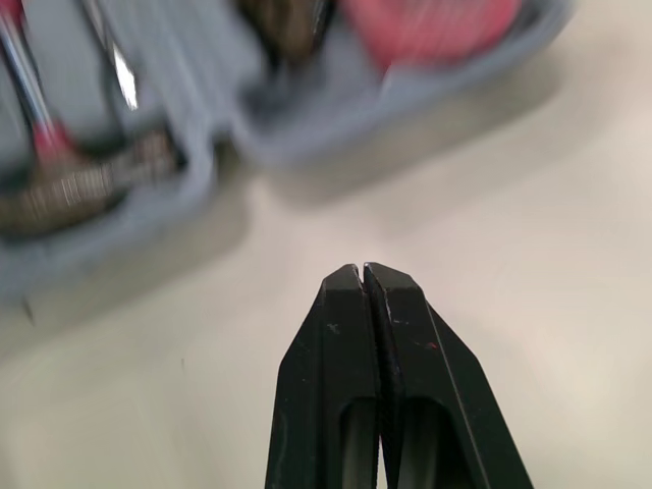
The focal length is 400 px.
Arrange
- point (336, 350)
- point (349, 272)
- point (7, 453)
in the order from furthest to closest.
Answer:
point (7, 453), point (349, 272), point (336, 350)

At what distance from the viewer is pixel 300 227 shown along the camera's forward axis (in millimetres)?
129

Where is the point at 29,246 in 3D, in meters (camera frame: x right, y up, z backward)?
(-0.097, 0.000, -0.126)

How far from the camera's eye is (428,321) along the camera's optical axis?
0.227ft

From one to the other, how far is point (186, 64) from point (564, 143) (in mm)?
124

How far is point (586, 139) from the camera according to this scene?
0.127m

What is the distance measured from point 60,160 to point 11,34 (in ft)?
0.177

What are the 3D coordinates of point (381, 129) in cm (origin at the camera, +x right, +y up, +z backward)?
(1.6, 3.6, -12.3)

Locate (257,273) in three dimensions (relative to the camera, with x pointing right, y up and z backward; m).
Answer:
(-0.024, -0.009, -0.128)

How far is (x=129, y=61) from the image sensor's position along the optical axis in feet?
0.428

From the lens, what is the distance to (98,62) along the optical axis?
0.435 ft

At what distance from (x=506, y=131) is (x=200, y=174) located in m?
0.098

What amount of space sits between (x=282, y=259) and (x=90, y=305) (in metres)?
0.064

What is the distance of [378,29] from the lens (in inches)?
4.74

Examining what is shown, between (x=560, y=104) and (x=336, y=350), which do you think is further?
(x=560, y=104)

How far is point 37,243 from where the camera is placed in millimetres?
126

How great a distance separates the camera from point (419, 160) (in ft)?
0.424

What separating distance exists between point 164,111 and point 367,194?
0.229 ft

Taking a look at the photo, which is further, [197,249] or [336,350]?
[197,249]

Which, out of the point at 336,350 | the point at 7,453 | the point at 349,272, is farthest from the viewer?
the point at 7,453

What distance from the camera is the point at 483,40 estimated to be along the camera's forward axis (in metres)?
0.116

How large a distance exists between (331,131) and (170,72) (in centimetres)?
5.6

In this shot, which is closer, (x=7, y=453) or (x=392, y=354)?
(x=392, y=354)
